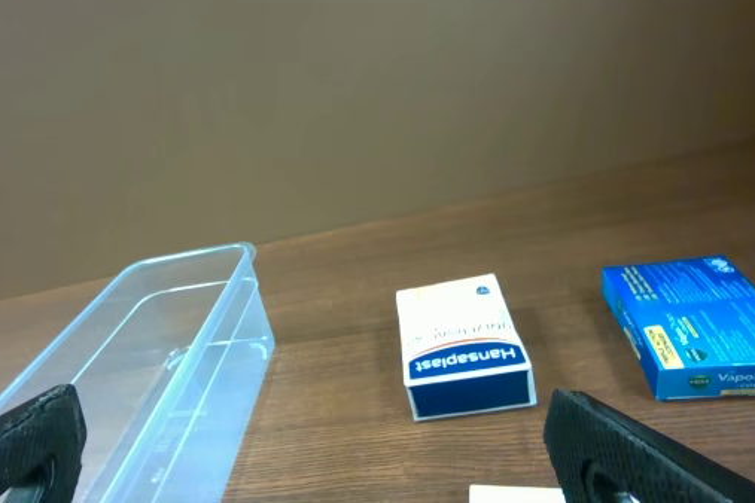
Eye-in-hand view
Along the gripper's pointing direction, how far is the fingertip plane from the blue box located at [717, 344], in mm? That'd be 155 mm.
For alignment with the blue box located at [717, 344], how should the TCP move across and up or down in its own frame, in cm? The gripper should go 22.5 cm right and 10.3 cm down.
